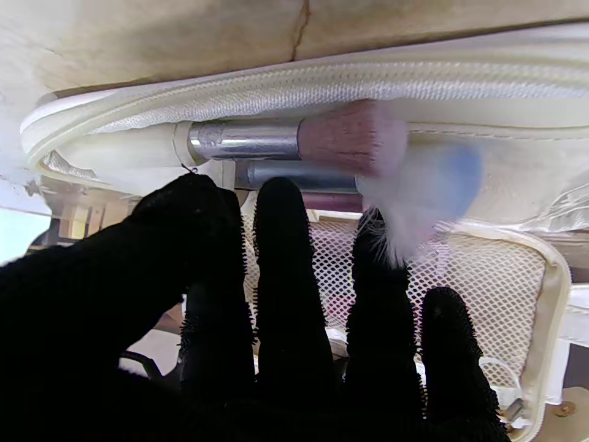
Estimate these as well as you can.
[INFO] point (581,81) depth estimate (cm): 6.8
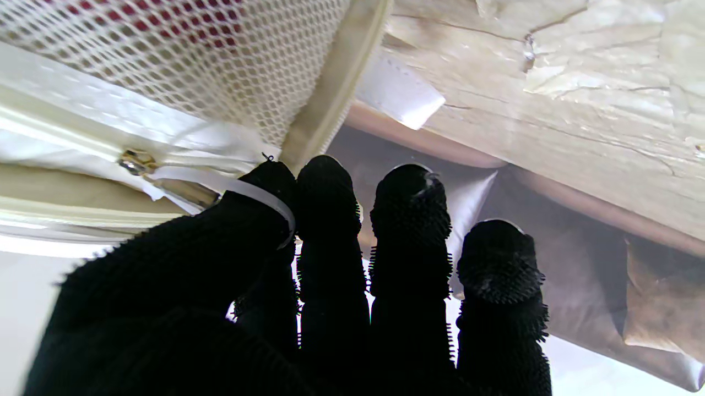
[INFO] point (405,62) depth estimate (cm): 23.5
